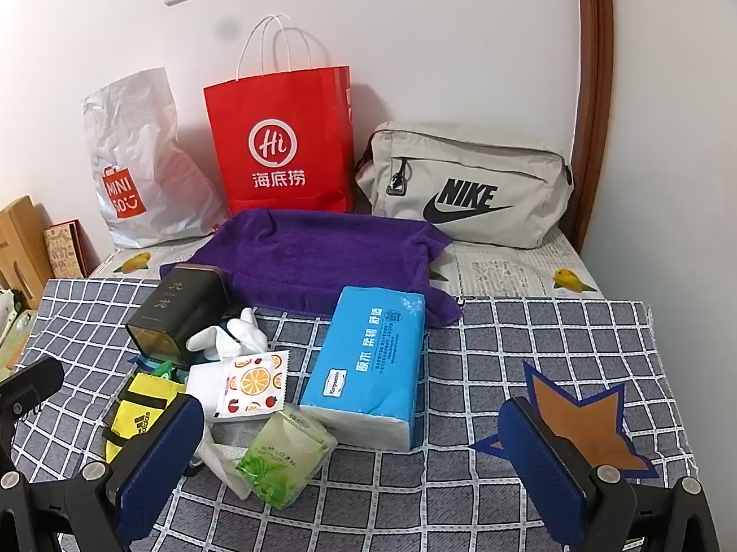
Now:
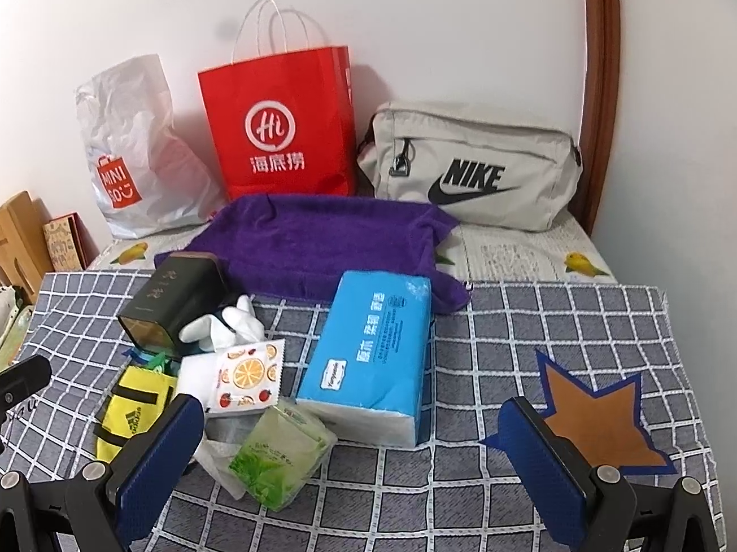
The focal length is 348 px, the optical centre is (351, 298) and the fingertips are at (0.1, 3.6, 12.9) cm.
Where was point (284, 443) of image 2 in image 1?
[289, 445]
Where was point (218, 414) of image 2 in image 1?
[226, 419]
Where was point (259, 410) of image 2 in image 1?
[265, 415]
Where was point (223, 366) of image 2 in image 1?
[230, 374]
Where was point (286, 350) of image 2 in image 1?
[289, 360]
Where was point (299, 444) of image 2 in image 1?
[303, 446]
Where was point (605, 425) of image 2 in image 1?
[589, 432]
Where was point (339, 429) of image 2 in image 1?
[339, 434]
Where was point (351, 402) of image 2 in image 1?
[351, 408]
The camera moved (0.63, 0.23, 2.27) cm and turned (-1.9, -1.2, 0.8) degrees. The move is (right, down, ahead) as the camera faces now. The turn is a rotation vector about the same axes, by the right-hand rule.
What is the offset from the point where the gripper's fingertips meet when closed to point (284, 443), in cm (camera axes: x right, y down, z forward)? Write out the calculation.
Same point in image 1: (289, 445)
Lens distortion: small
Corrected for the turn = (289, 445) rotated by (1.9, 1.2, -0.8) degrees = (299, 432)
Shift in x = 299 - 284 = 15 px
Pixels from centre = 299 - 351 = -52 px
Depth = (focal length * move right - pixels from centre * move ahead) / shift = (348 * 0.63 - (-52) * 2.27) / 15 = (219.24 - (-118.04)) / 15 = 337.28 / 15 = 22.5 cm
Right of the camera ≈ -4.7 cm
Down from the camera ≈ 10.1 cm
From the fingertips = (right, down, depth) - fingertips = (-4.7, 10.1, 22.5) - (0.1, 3.6, 12.9) = (-4.8, 6.5, 9.6) cm
Between the fingers? no
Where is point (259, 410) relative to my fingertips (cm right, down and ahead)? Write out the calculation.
Same point in image 1: (265, 415)
Lens distortion: small
Corrected for the turn = (265, 415) rotated by (1.9, 1.2, -0.8) degrees = (275, 403)
Shift in x = 275 - 259 = 16 px
Pixels from centre = 275 - 351 = -76 px
Depth = (focal length * move right - pixels from centre * move ahead) / shift = (348 * 0.63 - (-76) * 2.27) / 16 = (219.24 - (-172.52)) / 16 = 391.76 / 16 = 24.5 cm
Right of the camera ≈ -6.9 cm
Down from the camera ≈ 8.4 cm
From the fingertips = (right, down, depth) - fingertips = (-6.9, 8.4, 24.5) - (0.1, 3.6, 12.9) = (-7.0, 4.8, 11.6) cm
Between the fingers? no
